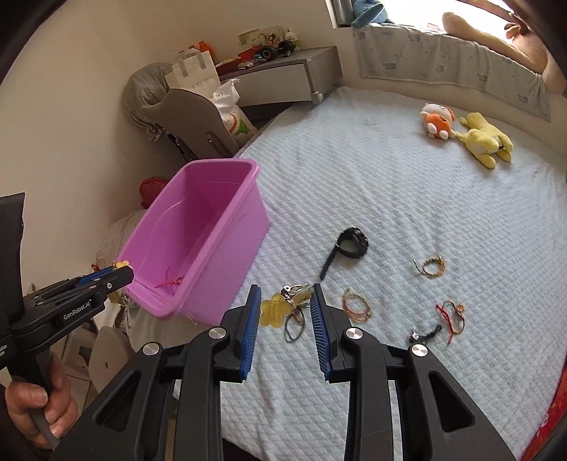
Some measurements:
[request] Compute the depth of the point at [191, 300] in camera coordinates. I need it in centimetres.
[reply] approx. 33.3 centimetres
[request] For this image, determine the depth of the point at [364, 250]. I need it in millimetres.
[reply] approx. 446 millimetres
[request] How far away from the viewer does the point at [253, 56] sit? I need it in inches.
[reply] approx. 30.1 inches
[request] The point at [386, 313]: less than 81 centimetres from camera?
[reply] yes
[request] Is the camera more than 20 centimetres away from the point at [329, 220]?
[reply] yes
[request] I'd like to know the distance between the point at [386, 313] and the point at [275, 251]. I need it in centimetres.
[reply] approx. 28.8 centimetres
